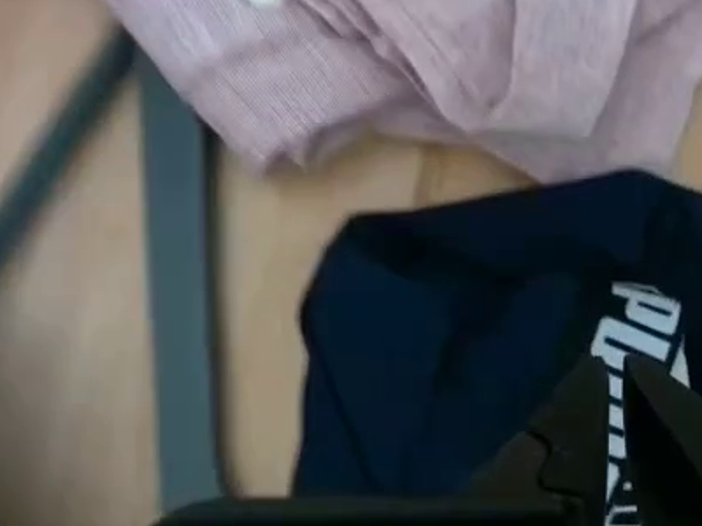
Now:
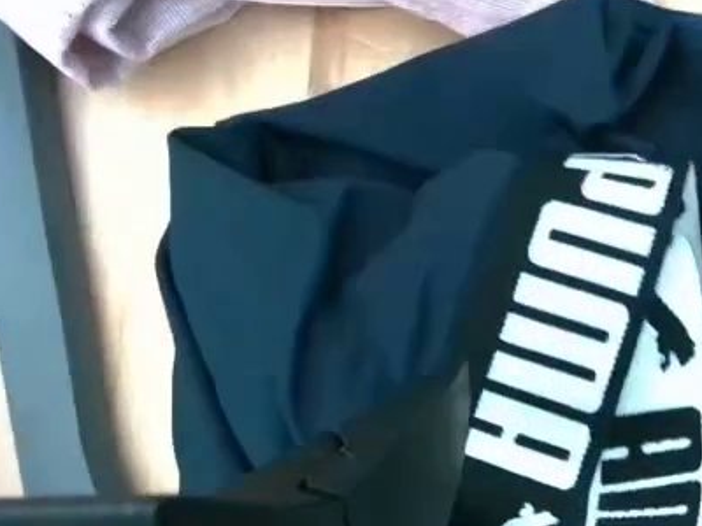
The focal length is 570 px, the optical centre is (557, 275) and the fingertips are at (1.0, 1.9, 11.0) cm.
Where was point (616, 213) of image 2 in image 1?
[648, 331]
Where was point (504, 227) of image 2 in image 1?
[574, 331]
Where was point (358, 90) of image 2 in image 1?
[465, 214]
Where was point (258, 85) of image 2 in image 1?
[374, 189]
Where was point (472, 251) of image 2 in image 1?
[553, 345]
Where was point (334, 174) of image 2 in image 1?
[440, 269]
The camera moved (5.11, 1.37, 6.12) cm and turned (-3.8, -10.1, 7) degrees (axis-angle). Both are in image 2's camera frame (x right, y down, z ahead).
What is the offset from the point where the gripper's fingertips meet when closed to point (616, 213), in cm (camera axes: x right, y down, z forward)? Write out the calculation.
Same point in image 1: (648, 331)
Lens distortion: small
Without the rotation = (648, 331) rotated by (3.8, 10.1, -7) degrees = (759, 276)
Parallax in x = 759 - 616 = 143 px
Pixels from centre = 759 - 557 = 202 px
Depth = (focal length × move right - pixels from centre × move ahead) / parallax = (570 × 5.11 - 202 × 6.12) / 143 = (2912.7 - 1236.24) / 143 = 1676.46 / 143 = 11.7 cm
Right of the camera = (x - centre x) × depth / focal length = (616 - 557) × 11.7 / 570 = 1.2 cm
Down from the camera = (y - centre y) × depth / focal length = (213 - 275) × 11.7 / 570 = -1.3 cm
From the fingertips = (right, down, depth) - fingertips = (1.2, -1.3, 11.7) - (1.0, 1.9, 11.0) = (0.2, -3.2, 0.7) cm
Is that point where the fingertips would close? no
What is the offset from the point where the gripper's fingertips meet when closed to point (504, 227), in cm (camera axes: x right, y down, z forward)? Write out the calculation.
Same point in image 1: (574, 331)
Lens distortion: small
Without the rotation = (574, 331) rotated by (3.8, 10.1, -7) degrees = (680, 285)
Parallax in x = 680 - 504 = 176 px
Pixels from centre = 680 - 557 = 123 px
Depth = (focal length × move right - pixels from centre × move ahead) / parallax = (570 × 5.11 - 123 × 6.12) / 176 = (2912.7 - 752.76) / 176 = 2159.94 / 176 = 12.3 cm
Right of the camera = (x - centre x) × depth / focal length = (504 - 557) × 12.3 / 570 = -1.1 cm
Down from the camera = (y - centre y) × depth / focal length = (227 - 275) × 12.3 / 570 = -1.0 cm
From the fingertips = (right, down, depth) - fingertips = (-1.1, -1.0, 12.3) - (1.0, 1.9, 11.0) = (-2.1, -2.9, 1.3) cm
Is that point where the fingertips would close? no
